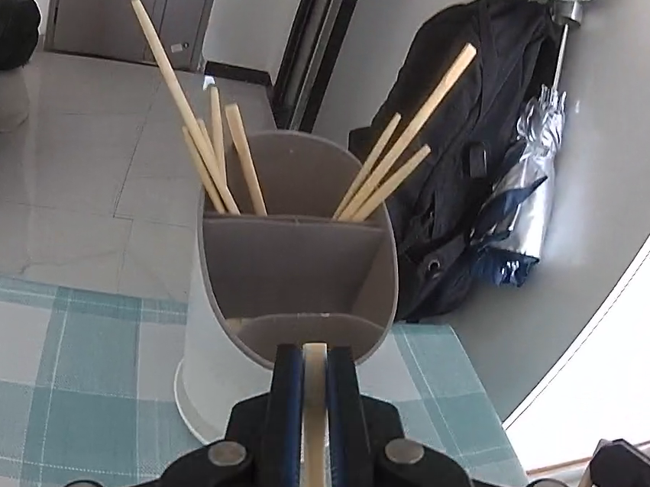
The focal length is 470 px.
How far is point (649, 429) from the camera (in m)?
0.766
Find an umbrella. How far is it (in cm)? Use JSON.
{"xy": [512, 220], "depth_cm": 45.4}
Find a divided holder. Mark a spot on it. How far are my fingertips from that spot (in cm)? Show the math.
Where the fingertips would meet: at (310, 370), depth ≈ 13.1 cm
Divided holder: at (288, 275), depth ≈ 26.4 cm
Ahead = object depth − fingertip depth = 26.4 − 13.1 = 13.3 cm
Right of the fingertips ≈ -1.3 cm
Down from the fingertips ≈ -1.9 cm
Total distance = √(ahead² + right² + down²) = √(13.3² + (-1.3)² + (-1.9)²) = 13.5 cm
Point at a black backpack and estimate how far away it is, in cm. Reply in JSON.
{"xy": [470, 131], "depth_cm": 46.2}
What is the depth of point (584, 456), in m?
0.718
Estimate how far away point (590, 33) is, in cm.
43.2
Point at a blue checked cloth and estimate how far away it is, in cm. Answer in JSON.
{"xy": [46, 389], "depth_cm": 26.5}
